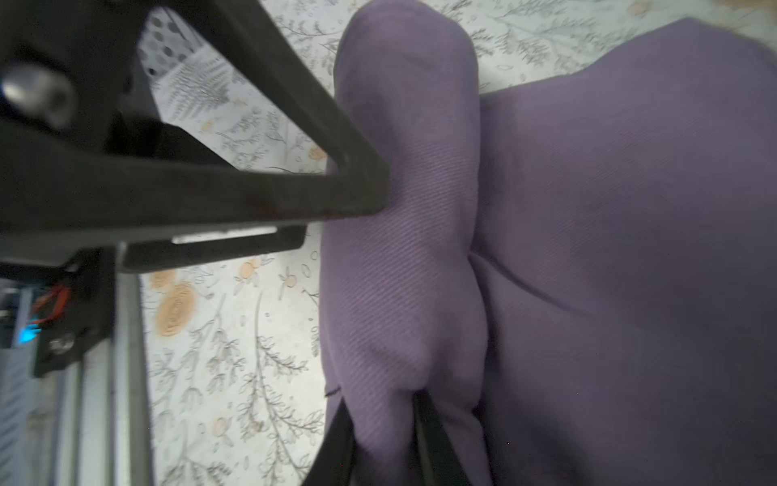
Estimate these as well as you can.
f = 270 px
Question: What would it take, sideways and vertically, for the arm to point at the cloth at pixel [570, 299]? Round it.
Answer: 9 cm to the right, 1 cm up

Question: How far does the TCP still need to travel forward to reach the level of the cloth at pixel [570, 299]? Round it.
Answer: 4 cm

